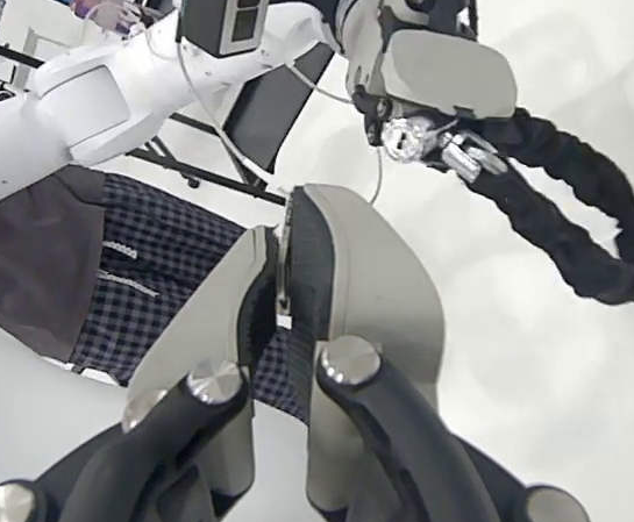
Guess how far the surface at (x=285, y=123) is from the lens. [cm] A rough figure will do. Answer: 136 cm.
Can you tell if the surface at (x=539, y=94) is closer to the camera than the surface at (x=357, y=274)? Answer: No.
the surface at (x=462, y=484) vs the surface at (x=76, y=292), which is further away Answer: The surface at (x=76, y=292).
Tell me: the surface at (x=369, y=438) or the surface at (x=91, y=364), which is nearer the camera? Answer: The surface at (x=369, y=438).
